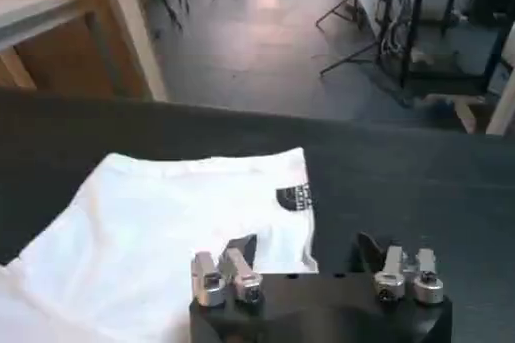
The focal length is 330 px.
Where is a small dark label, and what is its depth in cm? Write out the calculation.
Location: (293, 197)
Opposite edges: (278, 202), (310, 195)
Size in pixels = √((310 − 278)² + (202 − 195)²) = 33 px
Actual size ≈ 2.6 cm
Depth = focal length × actual size / size in pixels = 330 × 2.6 / 33 = 26.0 cm
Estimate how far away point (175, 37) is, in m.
2.913
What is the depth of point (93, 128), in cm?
33.4
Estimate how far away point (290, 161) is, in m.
0.288
